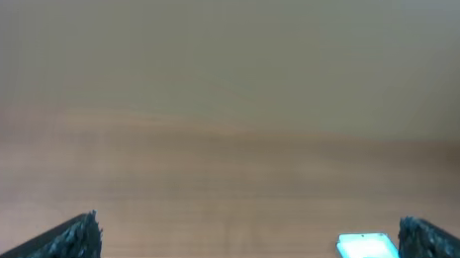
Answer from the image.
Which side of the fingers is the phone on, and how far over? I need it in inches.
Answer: Right 5.1 inches.
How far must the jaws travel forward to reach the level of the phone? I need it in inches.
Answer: 7.6 inches.
